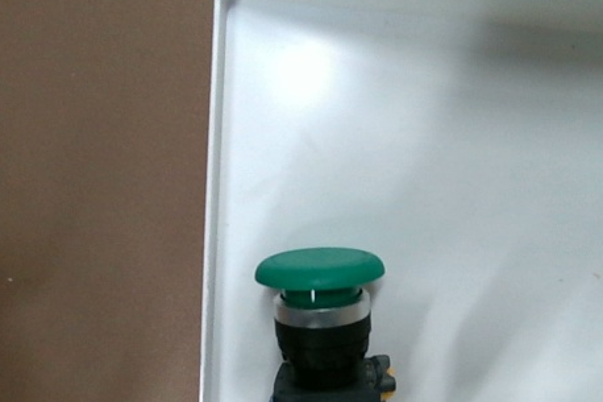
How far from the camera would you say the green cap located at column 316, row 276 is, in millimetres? 159 millimetres
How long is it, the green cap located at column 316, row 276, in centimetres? 4.0 centimetres
